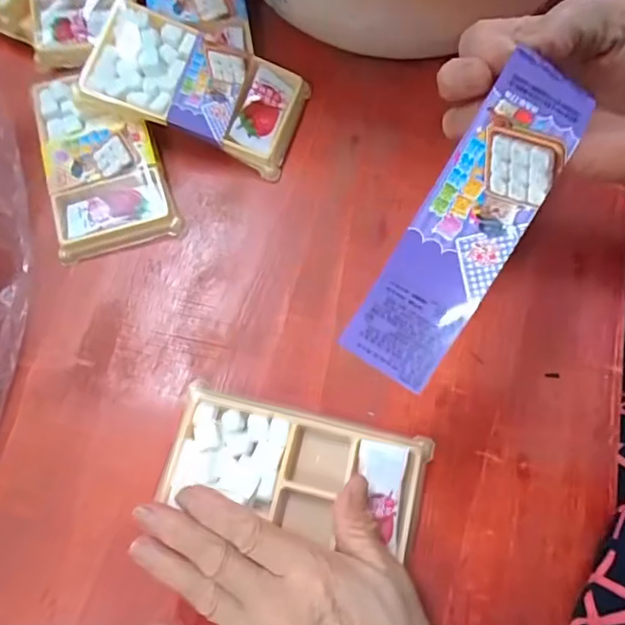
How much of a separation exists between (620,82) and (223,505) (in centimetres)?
26.5

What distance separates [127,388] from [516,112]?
24.0cm

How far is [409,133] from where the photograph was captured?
0.357 meters

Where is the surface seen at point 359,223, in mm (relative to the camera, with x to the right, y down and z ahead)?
(30, -57, 327)

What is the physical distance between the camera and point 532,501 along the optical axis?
267 millimetres

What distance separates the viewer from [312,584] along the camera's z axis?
0.730 ft

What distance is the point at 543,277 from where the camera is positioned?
0.309m

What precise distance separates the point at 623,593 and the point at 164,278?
0.945 feet

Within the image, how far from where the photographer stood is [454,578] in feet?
0.845

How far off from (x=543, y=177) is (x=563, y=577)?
0.203 m

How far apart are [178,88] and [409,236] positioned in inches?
8.39

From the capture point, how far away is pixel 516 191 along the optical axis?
18.7 centimetres

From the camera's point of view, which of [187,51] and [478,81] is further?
[187,51]

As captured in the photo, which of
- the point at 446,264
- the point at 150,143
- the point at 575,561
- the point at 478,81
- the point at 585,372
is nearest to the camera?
the point at 446,264

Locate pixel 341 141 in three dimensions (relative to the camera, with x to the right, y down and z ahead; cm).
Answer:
(2.0, -11.8, 35.2)

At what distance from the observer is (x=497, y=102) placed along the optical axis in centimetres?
18.7

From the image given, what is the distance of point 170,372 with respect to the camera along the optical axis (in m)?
0.294

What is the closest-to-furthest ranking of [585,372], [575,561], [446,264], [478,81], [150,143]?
[446,264], [478,81], [575,561], [585,372], [150,143]

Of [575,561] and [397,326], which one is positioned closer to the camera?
[397,326]

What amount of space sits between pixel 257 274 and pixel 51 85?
0.200m

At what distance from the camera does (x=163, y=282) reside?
0.315 metres

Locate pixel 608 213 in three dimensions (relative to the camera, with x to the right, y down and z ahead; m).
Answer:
(0.179, -0.060, 0.305)

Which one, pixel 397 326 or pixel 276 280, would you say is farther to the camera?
pixel 276 280
